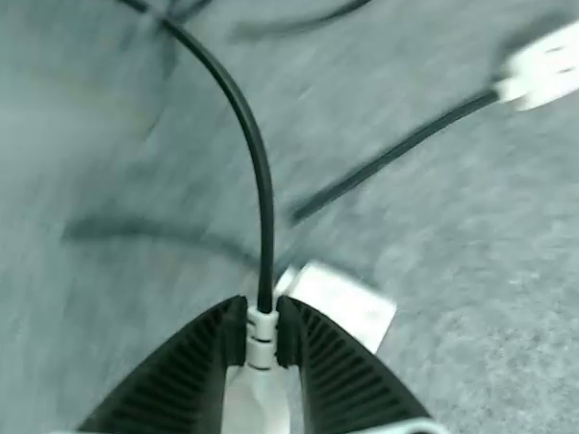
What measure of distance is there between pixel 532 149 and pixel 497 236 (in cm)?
4.9

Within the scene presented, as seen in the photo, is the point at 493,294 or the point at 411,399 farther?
the point at 493,294

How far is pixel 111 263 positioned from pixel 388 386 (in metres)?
0.18

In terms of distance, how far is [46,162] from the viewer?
0.764ft

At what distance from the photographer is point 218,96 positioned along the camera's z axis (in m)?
0.23

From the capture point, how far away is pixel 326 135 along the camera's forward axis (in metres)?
0.23

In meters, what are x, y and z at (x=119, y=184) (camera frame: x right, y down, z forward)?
(-0.090, -0.017, 0.231)

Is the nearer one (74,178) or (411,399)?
(411,399)

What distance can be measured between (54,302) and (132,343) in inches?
1.83

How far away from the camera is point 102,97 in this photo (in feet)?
0.77

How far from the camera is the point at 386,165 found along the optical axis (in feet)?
0.74

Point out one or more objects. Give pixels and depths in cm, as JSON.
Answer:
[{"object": "white outlet block", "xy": [347, 302], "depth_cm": 20.3}, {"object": "white two-prong plug", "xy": [255, 346], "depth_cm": 11.7}]

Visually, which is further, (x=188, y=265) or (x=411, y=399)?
(x=188, y=265)

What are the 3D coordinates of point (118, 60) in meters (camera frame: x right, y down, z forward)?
(-0.092, -0.084, 0.237)

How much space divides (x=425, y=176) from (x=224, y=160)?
0.10 metres

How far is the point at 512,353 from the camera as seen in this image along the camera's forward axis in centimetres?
21.5

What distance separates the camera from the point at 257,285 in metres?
0.23

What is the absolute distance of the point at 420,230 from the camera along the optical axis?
0.22m
